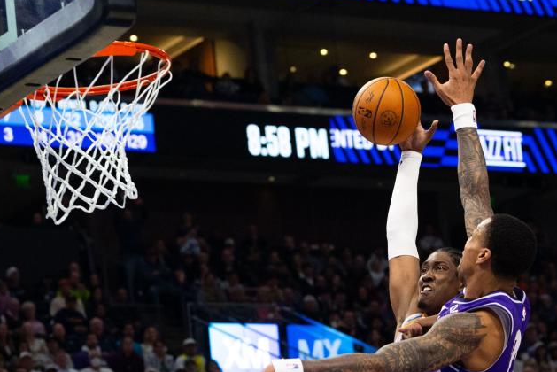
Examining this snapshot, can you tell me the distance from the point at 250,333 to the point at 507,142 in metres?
8.50

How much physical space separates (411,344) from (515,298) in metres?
0.63

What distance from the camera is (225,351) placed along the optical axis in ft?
49.8

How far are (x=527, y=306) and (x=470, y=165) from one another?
0.94 meters

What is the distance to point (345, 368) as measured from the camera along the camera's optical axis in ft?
12.6

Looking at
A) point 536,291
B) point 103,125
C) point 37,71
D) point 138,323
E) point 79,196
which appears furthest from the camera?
point 536,291

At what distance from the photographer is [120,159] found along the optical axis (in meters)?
7.26

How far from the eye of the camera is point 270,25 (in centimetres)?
2420

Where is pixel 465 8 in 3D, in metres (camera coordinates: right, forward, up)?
(3.22, 22.50, 3.06)

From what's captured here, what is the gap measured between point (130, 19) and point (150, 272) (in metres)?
12.7

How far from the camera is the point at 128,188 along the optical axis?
704 centimetres

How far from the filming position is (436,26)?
24779 mm

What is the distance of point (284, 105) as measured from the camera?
832 inches

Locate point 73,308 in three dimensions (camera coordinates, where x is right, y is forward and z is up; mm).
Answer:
(-2352, 14941, -1404)

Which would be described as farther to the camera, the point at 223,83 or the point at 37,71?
the point at 223,83

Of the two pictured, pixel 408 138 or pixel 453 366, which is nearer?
pixel 453 366

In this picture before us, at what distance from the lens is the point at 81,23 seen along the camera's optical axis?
5.01m

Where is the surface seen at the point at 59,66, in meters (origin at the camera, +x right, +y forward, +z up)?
(-0.87, 5.21, 0.47)

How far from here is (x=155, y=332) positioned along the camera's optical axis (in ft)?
48.1

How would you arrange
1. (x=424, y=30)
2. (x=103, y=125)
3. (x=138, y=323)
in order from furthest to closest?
(x=424, y=30)
(x=138, y=323)
(x=103, y=125)

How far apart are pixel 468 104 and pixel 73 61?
5.39ft

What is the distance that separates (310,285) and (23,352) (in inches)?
248
